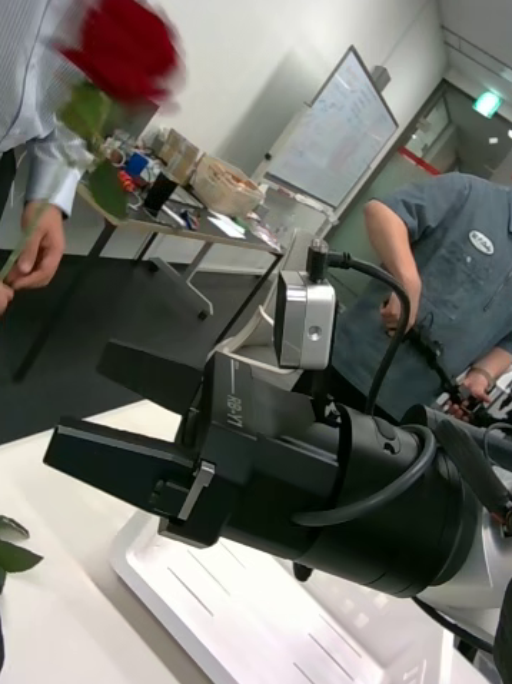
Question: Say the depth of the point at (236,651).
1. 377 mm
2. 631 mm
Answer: 2

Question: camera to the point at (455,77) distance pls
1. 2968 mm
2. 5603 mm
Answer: 2

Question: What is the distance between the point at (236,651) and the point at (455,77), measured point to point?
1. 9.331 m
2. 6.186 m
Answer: 2

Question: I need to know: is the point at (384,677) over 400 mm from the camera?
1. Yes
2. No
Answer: 1

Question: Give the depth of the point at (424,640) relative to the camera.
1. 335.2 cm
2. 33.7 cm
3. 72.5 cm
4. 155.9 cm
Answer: 3

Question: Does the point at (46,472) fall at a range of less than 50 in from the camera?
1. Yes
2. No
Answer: 1

